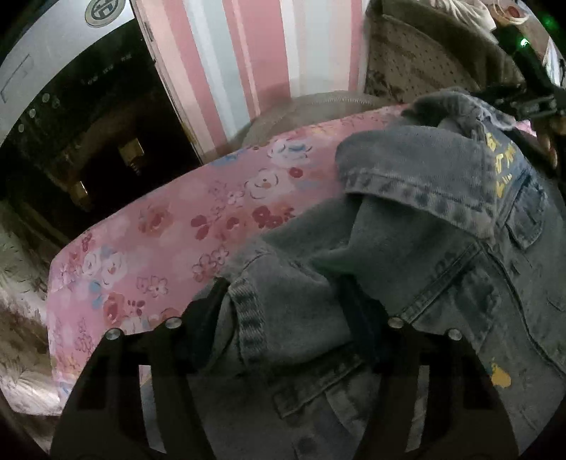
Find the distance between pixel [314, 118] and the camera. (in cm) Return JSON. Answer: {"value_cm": 59}
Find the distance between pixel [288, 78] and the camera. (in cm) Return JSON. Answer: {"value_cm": 55}
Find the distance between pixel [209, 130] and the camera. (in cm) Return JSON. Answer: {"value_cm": 59}
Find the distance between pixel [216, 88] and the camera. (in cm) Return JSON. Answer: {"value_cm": 49}
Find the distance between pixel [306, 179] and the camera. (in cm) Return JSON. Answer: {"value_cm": 17}
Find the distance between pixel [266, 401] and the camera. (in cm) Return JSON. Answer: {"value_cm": 9}
